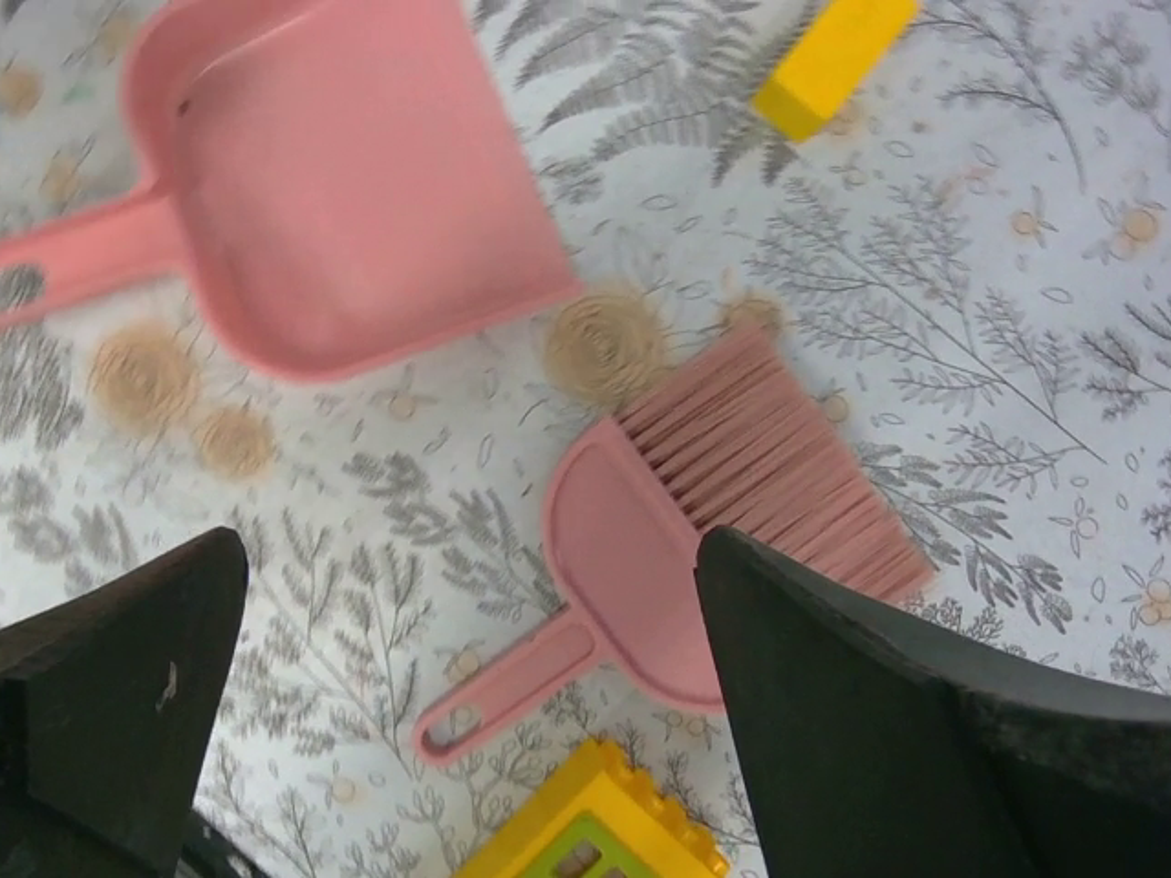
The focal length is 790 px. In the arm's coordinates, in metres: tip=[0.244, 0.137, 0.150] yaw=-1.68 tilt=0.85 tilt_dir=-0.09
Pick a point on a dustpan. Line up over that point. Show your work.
Dustpan: pixel (333, 200)
Where the gripper would land: (480, 487)
Offset right in the image ≈ -0.053 m
Offset up in the image ≈ 0.106 m
Image right, in the arm's axes = (cos(yaw), sin(yaw)) = (cos(-1.68), sin(-1.68)) = (-0.109, -0.994)
Image up, in the arm's axes = (-sin(yaw), cos(yaw)) = (0.994, -0.109)
Move = offset right * image right + offset up * image up = -0.053 * (-0.109, -0.994) + 0.106 * (0.994, -0.109) = (0.111, 0.041) m
Target = tip + move = (0.244, 0.137) + (0.111, 0.041) = (0.355, 0.178) m
Length of the move = sqrt(0.111^2 + 0.041^2) = 0.118 m
Lined up already (within 0.02 m)? 0.118 >= 0.02, so no
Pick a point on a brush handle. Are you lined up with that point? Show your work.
Brush handle: pixel (555, 653)
Where the gripper would land: (480, 487)
Offset right in the image ≈ 0.028 m
Offset up in the image ≈ -0.062 m
Image right, in the arm's axes = (cos(yaw), sin(yaw)) = (cos(-1.68), sin(-1.68)) = (-0.109, -0.994)
Image up, in the arm's axes = (-sin(yaw), cos(yaw)) = (0.994, -0.109)
Move = offset right * image right + offset up * image up = 0.028 * (-0.109, -0.994) + (-0.062) * (0.994, -0.109) = (-0.065, -0.021) m
Target = tip + move = (0.244, 0.137) + (-0.065, -0.021) = (0.179, 0.116) m
Length of the move = sqrt((-0.065)^2 + (-0.021)^2) = 0.068 m
Lined up (within 0.02 m)? 0.068 >= 0.02, so no
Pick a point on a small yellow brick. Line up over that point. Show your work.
Small yellow brick: pixel (813, 83)
Where the gripper would land: (480, 487)
Offset right in the image ≈ 0.113 m
Offset up in the image ≈ 0.138 m
Image right, in the arm's axes = (cos(yaw), sin(yaw)) = (cos(-1.68), sin(-1.68)) = (-0.109, -0.994)
Image up, in the arm's axes = (-sin(yaw), cos(yaw)) = (0.994, -0.109)
Move = offset right * image right + offset up * image up = 0.113 * (-0.109, -0.994) + 0.138 * (0.994, -0.109) = (0.125, -0.127) m
Target = tip + move = (0.244, 0.137) + (0.125, -0.127) = (0.369, 0.010) m
Length of the move = sqrt(0.125^2 + (-0.127)^2) = 0.178 m
Lined up already (within 0.02 m)? 0.178 >= 0.02, so no
